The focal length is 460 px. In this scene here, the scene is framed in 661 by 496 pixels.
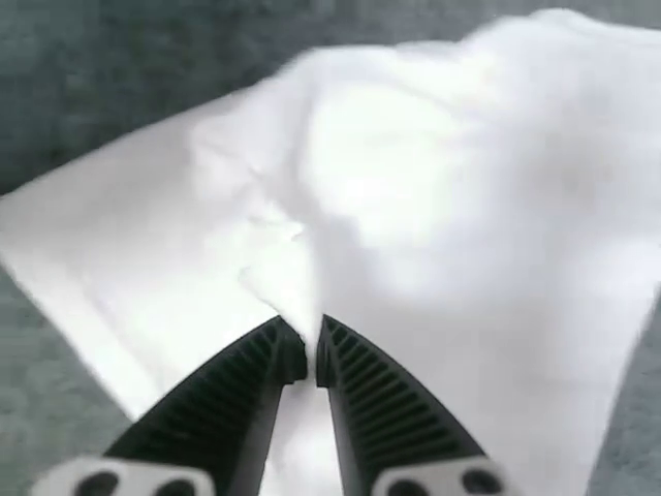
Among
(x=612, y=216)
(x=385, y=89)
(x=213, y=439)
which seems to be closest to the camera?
(x=213, y=439)

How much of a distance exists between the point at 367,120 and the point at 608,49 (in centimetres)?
7.4

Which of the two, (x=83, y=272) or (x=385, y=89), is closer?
(x=385, y=89)

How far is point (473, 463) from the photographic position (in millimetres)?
77

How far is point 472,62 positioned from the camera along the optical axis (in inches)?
5.31

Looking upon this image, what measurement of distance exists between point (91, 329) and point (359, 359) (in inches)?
4.18

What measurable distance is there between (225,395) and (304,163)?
0.068 m

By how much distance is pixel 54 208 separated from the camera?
0.484 ft

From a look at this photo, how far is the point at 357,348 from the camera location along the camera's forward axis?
0.379ft

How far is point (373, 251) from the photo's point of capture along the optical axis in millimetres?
145

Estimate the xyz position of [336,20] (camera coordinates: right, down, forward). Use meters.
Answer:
(-0.001, -0.064, 0.131)

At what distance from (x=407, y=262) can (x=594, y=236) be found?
2.41 inches

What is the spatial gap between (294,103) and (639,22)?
0.102 m

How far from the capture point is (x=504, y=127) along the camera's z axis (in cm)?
13.6

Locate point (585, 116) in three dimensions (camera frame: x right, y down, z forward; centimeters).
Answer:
(7.5, -4.1, 14.4)

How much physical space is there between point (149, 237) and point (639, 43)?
0.525ft

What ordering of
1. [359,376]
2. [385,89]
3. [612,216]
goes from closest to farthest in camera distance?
[359,376] < [385,89] < [612,216]

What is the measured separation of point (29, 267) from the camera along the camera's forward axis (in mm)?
153

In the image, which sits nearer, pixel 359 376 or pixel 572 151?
pixel 359 376

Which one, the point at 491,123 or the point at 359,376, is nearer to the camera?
the point at 359,376

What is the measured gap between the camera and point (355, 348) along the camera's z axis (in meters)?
0.116

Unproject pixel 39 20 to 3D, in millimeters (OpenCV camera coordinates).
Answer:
(-82, -63, 127)

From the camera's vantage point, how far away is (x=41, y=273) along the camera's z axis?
0.155 meters
